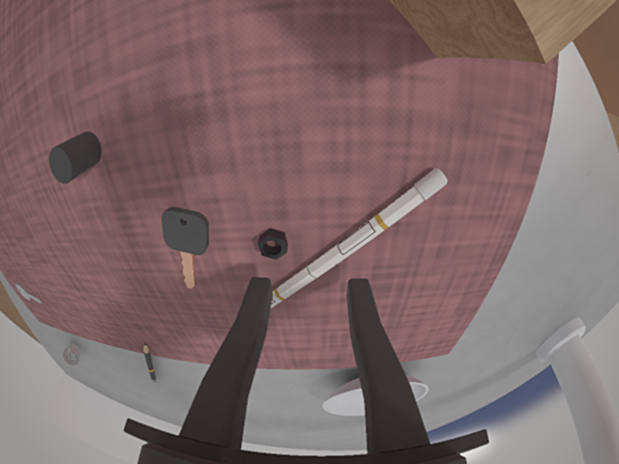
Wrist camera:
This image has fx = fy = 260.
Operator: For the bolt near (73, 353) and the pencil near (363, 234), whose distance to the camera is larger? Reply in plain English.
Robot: My answer is the bolt.
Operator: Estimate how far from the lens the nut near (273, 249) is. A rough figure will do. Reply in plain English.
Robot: It's roughly 13 cm from the lens.
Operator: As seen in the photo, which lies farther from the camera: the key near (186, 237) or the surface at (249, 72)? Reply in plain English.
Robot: Looks like the key near (186, 237).
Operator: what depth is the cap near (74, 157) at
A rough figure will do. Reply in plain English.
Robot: About 8 cm.
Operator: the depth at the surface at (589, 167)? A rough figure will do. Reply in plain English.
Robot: 9 cm from the camera.
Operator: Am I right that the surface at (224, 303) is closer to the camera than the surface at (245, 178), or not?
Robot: no
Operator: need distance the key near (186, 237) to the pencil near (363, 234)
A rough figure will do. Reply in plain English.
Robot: Just about 9 cm.
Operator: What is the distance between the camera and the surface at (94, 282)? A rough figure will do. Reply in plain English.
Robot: Estimated at 15 cm.
